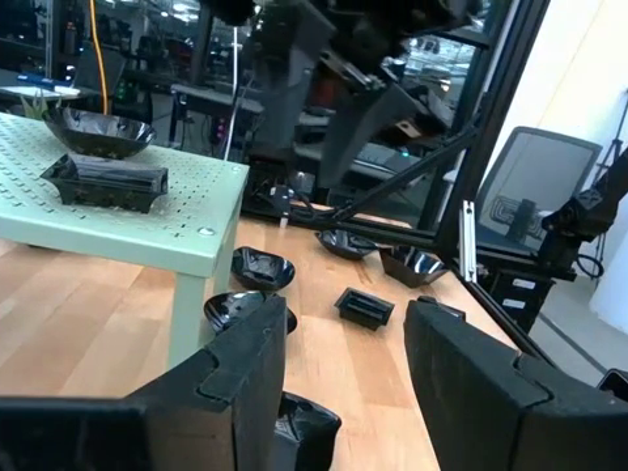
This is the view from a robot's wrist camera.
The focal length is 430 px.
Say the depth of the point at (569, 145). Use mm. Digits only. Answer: 1308
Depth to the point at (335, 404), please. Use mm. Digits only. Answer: 342
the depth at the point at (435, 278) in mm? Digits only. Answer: 659
